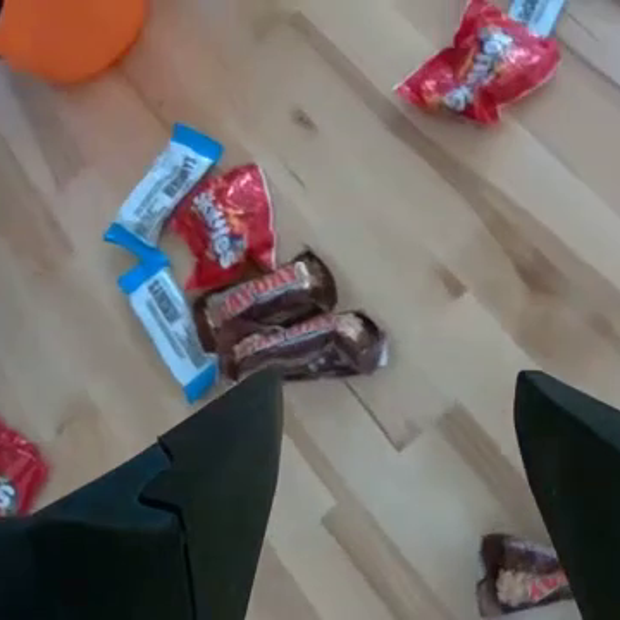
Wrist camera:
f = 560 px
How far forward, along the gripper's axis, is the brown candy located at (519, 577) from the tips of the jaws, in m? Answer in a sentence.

Ignoring sideways offset, the brown candy located at (519, 577) is ahead of the fingertips along the tool axis by 0.106 m.

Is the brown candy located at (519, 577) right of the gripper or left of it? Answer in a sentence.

With the gripper as reference, the brown candy located at (519, 577) sits to the right.

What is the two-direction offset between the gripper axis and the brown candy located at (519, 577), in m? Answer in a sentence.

The in-plane displacement from the gripper axis to the brown candy located at (519, 577) amounts to 0.064 m right and 0.156 m down.

